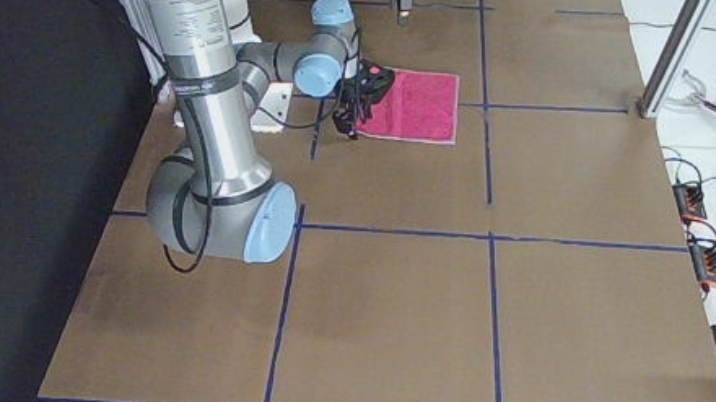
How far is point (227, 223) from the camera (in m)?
0.820
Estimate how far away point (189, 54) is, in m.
0.703
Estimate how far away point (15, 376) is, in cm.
113.3
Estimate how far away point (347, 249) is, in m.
1.221
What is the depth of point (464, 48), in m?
1.595
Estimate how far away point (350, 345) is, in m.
1.097
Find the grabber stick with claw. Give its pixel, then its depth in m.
(702, 100), 1.628 m
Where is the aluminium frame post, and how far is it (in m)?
(700, 7), 1.191 m
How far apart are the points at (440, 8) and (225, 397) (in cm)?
122.5
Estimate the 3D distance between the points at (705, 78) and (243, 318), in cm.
143.0
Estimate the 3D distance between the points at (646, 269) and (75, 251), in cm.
120.7
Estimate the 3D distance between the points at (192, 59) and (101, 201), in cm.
82.6
